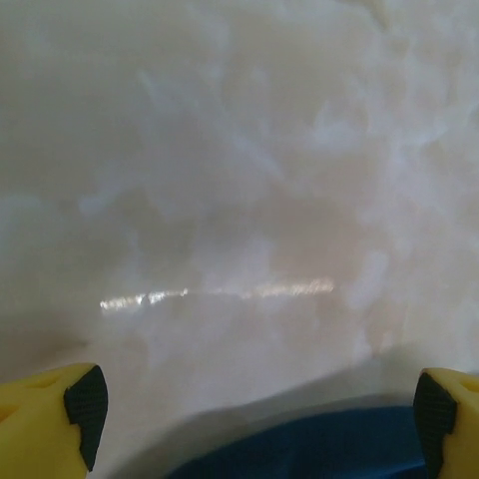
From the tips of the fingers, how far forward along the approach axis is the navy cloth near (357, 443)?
0.024m
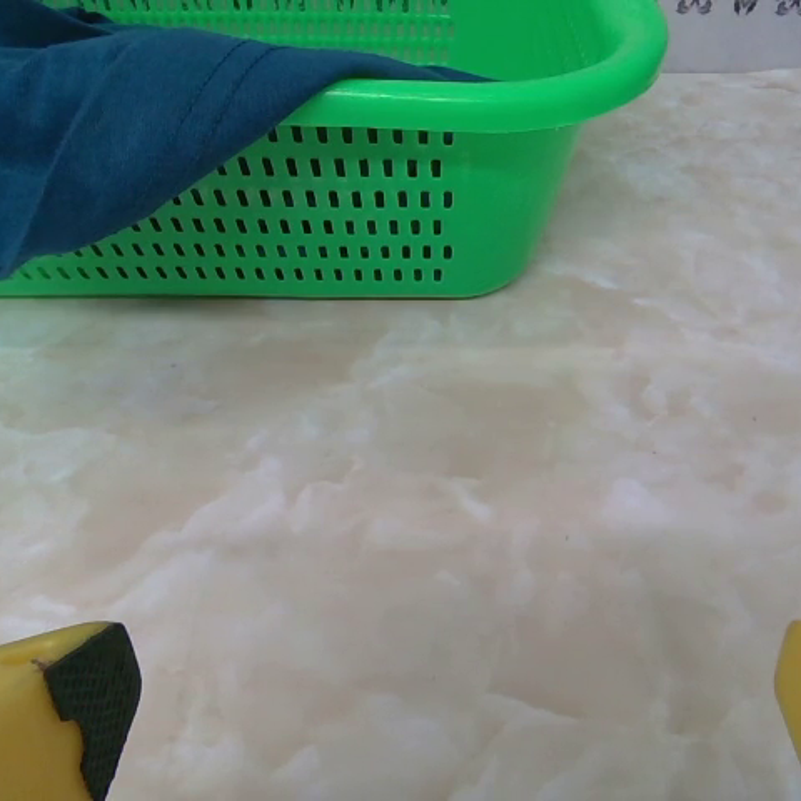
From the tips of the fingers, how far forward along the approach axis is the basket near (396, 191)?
0.148m
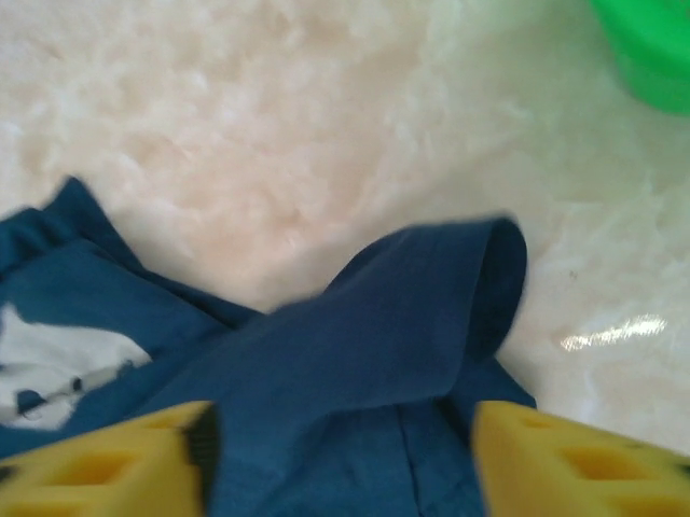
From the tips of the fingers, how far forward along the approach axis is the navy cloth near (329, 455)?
0.077m
